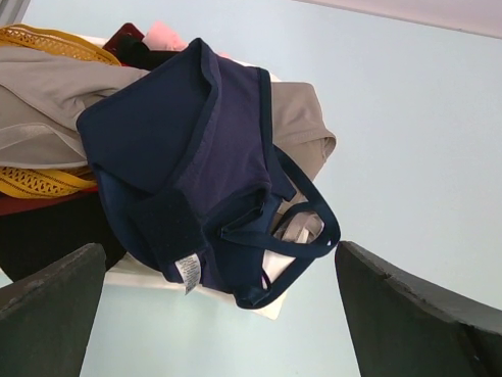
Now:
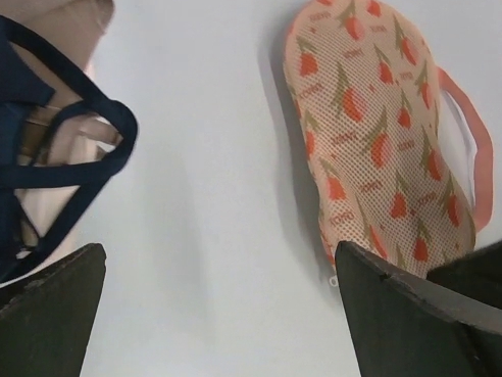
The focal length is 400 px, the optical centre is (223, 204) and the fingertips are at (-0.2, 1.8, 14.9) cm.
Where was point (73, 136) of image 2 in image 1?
[301, 224]
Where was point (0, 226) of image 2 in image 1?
[253, 270]
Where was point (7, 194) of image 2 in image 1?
[260, 251]
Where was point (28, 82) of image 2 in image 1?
[283, 184]
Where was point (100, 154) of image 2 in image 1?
[309, 239]
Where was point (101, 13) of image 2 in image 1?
[326, 149]
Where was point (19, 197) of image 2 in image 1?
[262, 256]
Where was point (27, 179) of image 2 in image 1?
[271, 245]
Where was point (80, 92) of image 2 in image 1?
[307, 196]
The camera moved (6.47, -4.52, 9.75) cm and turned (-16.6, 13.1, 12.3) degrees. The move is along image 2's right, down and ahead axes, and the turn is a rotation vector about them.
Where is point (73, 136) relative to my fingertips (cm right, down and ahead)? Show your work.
Same point in image 1: (301, 224)
Lens distortion: small
With the camera's turn undone = (301, 224) rotated by (16.6, -13.1, -12.3) degrees = (199, 100)
Disparity in x = 199 - 73 = 126 px
Pixels from centre = 199 - 223 = -24 px
Depth = (focal length * move right - pixels from centre * move ahead) / disparity = (400 * 6.47 - (-24) * 9.75) / 126 = (2588 - (-234)) / 126 = 2822 / 126 = 22.4 cm
Right of the camera = (x - centre x) * depth / focal length = (73 - 223) * 22.4 / 400 = -8.4 cm
Down from the camera = (y - centre y) * depth / focal length = (136 - 204) * 22.4 / 400 = -3.8 cm
From the fingertips = (right, down, depth) - fingertips = (-8.4, -3.8, 22.4) - (-0.2, 1.8, 14.9) = (-8.2, -5.6, 7.5) cm
Between the fingers? no
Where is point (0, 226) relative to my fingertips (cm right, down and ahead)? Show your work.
Same point in image 1: (253, 270)
Lens distortion: small
With the camera's turn undone = (253, 270) rotated by (16.6, -13.1, -12.3) degrees = (162, 156)
Disparity in x = 162 - 0 = 162 px
Pixels from centre = 162 - 223 = -61 px
Depth = (focal length * move right - pixels from centre * move ahead) / disparity = (400 * 6.47 - (-61) * 9.75) / 162 = (2588 - (-594.75)) / 162 = 3182.75 / 162 = 19.6 cm
Right of the camera ≈ -11.1 cm
Down from the camera ≈ 1.1 cm
From the fingertips = (right, down, depth) - fingertips = (-11.1, 1.1, 19.6) - (-0.2, 1.8, 14.9) = (-10.9, -0.7, 4.7) cm
Between the fingers? no
